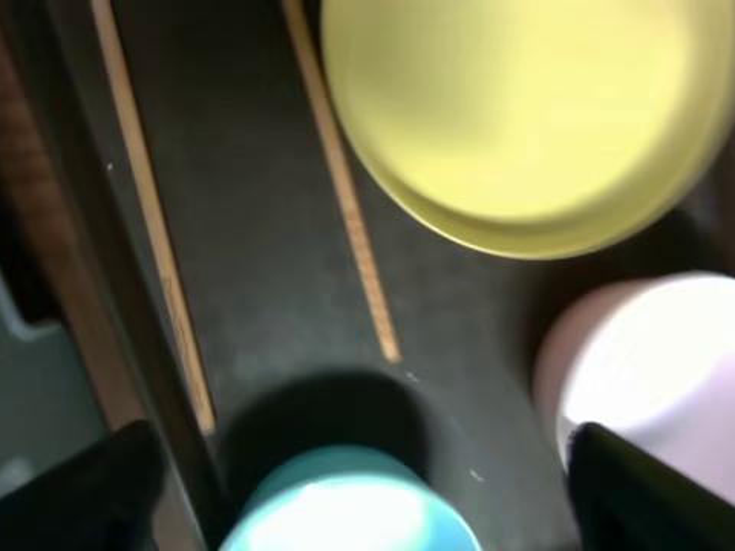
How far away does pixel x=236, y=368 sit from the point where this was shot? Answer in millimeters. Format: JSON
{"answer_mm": 227}
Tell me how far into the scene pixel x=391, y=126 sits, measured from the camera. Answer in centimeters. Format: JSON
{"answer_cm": 21.6}
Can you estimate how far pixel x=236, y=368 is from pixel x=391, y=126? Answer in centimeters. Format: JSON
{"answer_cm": 12.9}
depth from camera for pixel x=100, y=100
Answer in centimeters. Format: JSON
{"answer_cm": 19.8}
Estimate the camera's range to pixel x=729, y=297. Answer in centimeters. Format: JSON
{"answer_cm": 22.2}
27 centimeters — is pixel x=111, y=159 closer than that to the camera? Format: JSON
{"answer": true}
